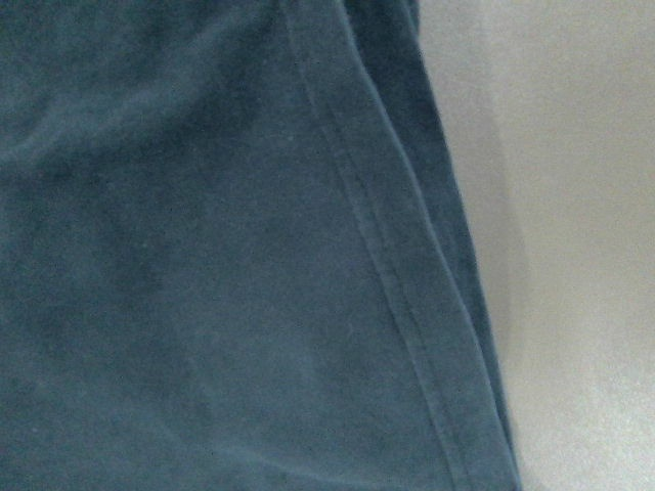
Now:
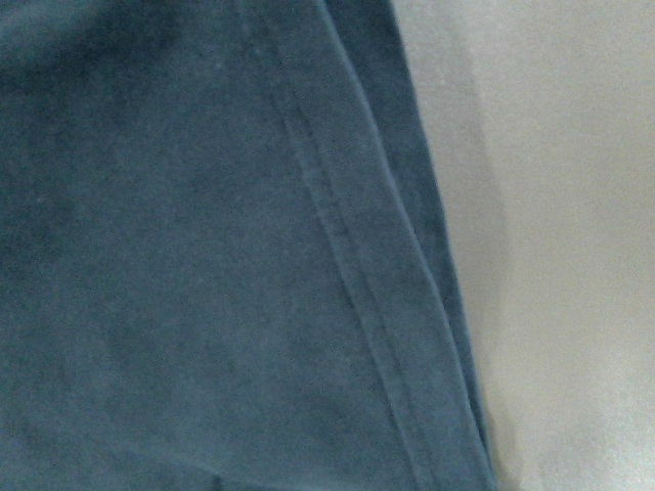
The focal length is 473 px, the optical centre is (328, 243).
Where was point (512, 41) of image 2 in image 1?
[531, 112]
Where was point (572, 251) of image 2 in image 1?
[583, 282]
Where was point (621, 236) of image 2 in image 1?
[624, 270]
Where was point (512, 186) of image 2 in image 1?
[532, 229]
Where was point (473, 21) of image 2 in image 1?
[499, 97]
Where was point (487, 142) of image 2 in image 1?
[511, 193]
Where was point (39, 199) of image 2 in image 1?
[147, 241]
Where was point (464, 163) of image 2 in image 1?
[491, 210]
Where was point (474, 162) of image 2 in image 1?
[500, 209]
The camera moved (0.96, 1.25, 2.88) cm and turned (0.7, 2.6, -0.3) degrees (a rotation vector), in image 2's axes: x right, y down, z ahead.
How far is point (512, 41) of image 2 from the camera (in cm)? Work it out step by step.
Match in image 1: (531, 112)
Lens distortion: small
Corrected for the turn = (531, 112) rotated by (-0.7, -2.6, 0.3) degrees = (506, 121)
Shift in y = 121 - 41 = 80 px
Pixels from centre = 121 - 243 = -122 px
Depth = (focal length × move down - pixels from centre × move ahead) / shift = (473 × 1.25 - (-122) × 2.88) / 80 = (591.25 - (-351.36)) / 80 = 942.61 / 80 = 11.8 cm
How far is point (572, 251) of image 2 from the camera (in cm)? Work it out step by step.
Match in image 1: (583, 282)
Lens distortion: small
Corrected for the turn = (583, 282) rotated by (-0.7, -2.6, 0.3) degrees = (556, 288)
Shift in y = 288 - 251 = 37 px
Pixels from centre = 288 - 243 = 45 px
Depth = (focal length × move down - pixels from centre × move ahead) / shift = (473 × 1.25 - 45 × 2.88) / 37 = (591.25 - 129.6) / 37 = 461.65 / 37 = 12.5 cm
